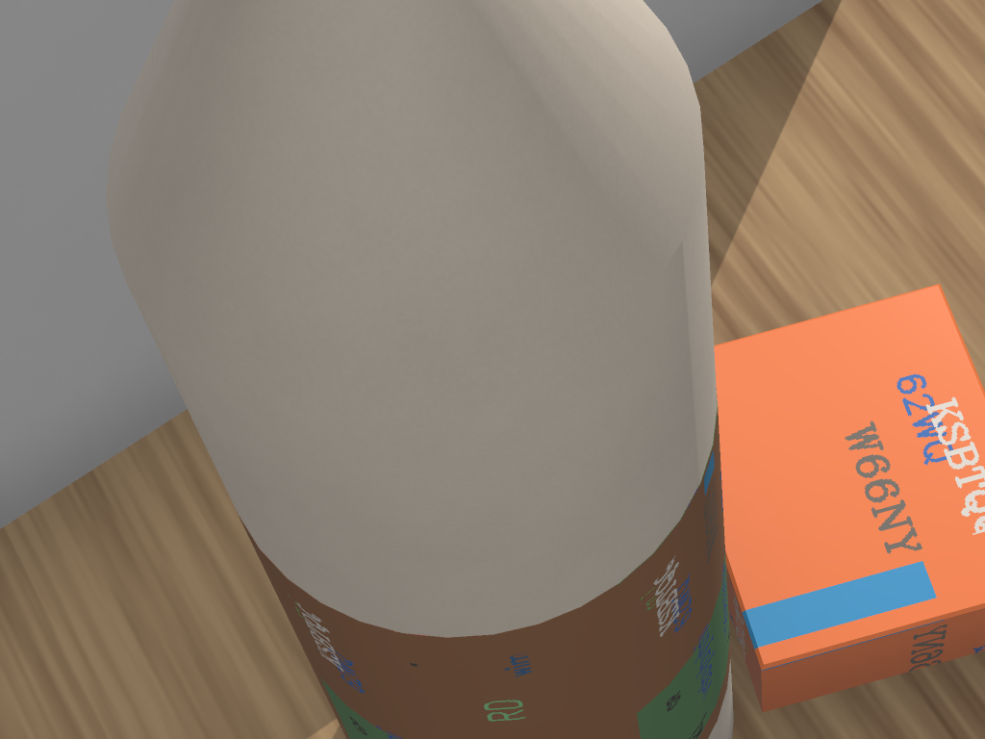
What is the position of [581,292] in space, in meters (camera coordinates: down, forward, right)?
(-0.010, 0.307, 0.012)

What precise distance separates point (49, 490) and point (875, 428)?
0.21 meters

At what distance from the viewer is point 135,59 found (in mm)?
475

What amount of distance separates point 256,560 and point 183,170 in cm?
26.8

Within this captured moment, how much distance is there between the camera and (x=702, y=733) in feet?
1.56

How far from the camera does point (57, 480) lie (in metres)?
0.57

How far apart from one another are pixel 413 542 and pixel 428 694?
6.6 centimetres

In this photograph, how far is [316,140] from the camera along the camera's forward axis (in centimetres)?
28.7

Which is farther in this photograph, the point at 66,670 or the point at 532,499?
the point at 66,670

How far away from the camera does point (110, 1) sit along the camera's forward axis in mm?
458

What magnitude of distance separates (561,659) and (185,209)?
12.4cm

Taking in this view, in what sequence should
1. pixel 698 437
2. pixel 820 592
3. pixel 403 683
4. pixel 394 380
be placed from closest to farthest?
pixel 394 380
pixel 698 437
pixel 403 683
pixel 820 592

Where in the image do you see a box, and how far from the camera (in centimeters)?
(852,496), 51.9 centimeters

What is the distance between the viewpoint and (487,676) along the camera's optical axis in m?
0.39

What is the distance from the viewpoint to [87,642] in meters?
0.55

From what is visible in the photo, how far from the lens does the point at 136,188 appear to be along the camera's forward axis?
0.32 meters

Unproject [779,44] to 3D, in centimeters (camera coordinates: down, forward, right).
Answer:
(-8.9, 61.9, 7.9)

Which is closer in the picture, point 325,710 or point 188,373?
point 188,373
